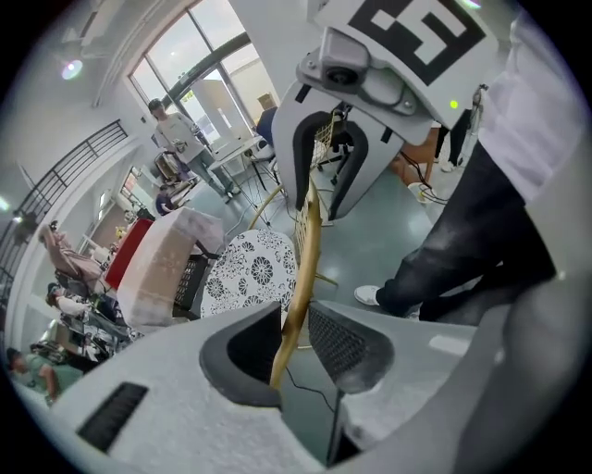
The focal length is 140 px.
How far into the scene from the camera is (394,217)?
2.953 ft

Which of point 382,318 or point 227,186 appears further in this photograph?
point 227,186

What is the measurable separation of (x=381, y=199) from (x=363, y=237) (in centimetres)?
41.0

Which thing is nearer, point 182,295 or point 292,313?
point 292,313

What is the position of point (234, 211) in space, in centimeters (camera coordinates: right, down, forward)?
(-80.8, -29.8, 172.8)

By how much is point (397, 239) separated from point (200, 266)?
1319 mm

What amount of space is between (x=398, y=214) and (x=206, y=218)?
4.177 feet

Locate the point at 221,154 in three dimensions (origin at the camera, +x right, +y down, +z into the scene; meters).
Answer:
(-0.575, -0.618, 0.915)

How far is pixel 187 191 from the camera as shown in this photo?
3.221 meters

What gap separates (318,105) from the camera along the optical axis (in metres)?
0.075

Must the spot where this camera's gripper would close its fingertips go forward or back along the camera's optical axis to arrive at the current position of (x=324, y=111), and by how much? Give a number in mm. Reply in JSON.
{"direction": "back", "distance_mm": 32}

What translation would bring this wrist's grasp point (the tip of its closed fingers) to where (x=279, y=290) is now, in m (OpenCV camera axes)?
(-0.055, 0.106, 0.269)

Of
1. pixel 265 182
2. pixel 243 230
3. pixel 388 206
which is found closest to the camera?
pixel 388 206

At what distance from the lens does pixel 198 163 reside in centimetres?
142.1

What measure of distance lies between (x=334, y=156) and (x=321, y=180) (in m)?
0.326

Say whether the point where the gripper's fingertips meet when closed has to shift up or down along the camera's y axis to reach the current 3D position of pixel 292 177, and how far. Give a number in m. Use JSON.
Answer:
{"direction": "up", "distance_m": 0.105}

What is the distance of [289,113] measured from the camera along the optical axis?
0.085 metres

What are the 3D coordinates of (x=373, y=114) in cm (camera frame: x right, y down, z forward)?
(5.5, -8.6, 7.4)

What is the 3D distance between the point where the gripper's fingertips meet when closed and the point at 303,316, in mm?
16

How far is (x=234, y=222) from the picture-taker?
157.5 centimetres

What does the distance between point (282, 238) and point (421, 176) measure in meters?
1.498

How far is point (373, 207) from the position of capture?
1.010 metres

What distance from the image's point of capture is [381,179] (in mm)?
1156

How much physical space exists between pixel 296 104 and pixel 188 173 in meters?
5.063

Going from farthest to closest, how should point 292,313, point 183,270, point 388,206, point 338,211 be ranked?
point 388,206 → point 183,270 → point 338,211 → point 292,313

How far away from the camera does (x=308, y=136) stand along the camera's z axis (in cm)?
10.4
